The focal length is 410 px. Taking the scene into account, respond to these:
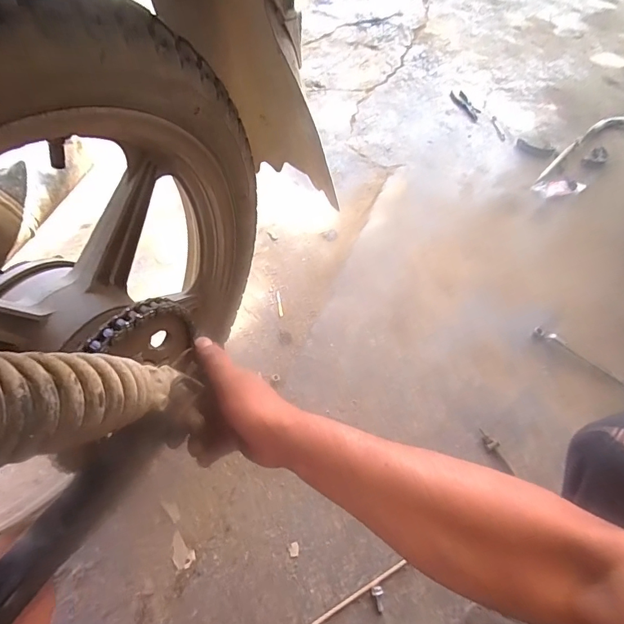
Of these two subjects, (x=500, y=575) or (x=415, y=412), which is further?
(x=415, y=412)

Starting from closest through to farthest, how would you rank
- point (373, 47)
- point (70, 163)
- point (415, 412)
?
1. point (70, 163)
2. point (415, 412)
3. point (373, 47)

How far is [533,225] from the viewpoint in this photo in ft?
3.880

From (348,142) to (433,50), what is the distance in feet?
2.922

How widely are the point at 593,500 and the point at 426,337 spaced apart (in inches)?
21.94

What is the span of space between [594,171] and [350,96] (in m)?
0.880

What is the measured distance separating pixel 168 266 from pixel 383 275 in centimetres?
49.7

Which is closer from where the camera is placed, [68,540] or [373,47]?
[68,540]

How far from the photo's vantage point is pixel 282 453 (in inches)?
14.73

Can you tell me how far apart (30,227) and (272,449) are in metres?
0.374

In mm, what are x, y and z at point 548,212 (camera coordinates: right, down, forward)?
(686, -290, 1189)

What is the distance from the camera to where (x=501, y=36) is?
197.3cm

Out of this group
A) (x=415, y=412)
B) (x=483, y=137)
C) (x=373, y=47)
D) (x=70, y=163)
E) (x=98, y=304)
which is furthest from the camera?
(x=373, y=47)

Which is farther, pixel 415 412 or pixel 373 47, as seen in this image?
pixel 373 47

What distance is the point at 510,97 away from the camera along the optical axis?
5.285 ft

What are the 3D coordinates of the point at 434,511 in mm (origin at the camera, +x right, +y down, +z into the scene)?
(93, 152, 312)

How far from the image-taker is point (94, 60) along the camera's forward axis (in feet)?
0.840

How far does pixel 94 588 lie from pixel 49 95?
64.6 centimetres

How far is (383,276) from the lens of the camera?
964 mm

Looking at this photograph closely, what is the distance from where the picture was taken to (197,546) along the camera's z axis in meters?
0.613

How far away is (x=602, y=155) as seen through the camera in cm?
136.8

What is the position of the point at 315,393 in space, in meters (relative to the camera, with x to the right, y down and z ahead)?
(0.006, 0.148, 0.740)

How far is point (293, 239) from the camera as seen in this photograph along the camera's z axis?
1018 millimetres
